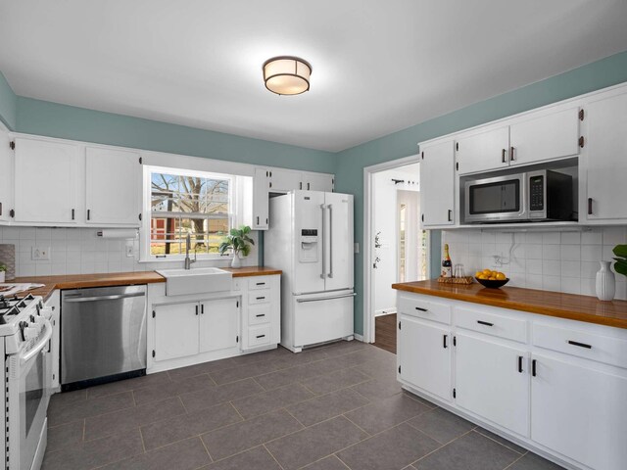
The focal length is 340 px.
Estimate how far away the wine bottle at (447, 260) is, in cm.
312.9
